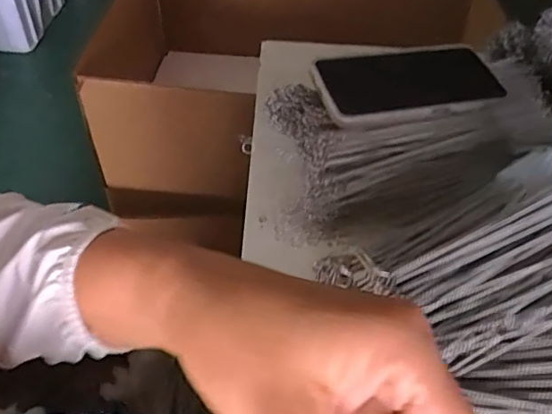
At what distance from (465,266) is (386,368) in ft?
0.556

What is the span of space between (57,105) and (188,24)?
3.612ft

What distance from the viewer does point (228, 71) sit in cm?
111.9

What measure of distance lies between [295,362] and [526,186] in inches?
9.92

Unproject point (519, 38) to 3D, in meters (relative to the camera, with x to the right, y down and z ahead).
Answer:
(0.242, -0.168, 0.525)

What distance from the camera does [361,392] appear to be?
6.32 inches

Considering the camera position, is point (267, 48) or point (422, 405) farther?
point (267, 48)

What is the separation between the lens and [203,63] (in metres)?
1.126

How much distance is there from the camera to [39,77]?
1.961 m

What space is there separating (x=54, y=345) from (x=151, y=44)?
0.990 meters

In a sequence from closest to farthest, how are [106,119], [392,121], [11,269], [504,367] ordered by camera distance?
1. [11,269]
2. [504,367]
3. [392,121]
4. [106,119]

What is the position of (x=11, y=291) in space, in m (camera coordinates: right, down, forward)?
(-0.117, 0.037, 0.233)

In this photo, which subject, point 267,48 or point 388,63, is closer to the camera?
point 388,63

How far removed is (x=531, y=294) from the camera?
0.289m

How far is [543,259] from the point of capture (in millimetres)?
298

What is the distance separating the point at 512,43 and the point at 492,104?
14.0 cm

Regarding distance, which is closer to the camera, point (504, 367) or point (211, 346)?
point (211, 346)

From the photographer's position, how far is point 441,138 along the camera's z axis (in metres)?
0.416

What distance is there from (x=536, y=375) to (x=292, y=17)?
0.871m

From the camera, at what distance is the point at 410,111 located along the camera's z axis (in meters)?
0.421

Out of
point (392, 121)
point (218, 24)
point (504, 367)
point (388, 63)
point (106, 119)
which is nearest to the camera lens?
point (504, 367)

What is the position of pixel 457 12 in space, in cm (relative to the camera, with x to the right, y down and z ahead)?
(35.2, -37.6, 102.1)

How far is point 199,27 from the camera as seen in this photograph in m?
1.057
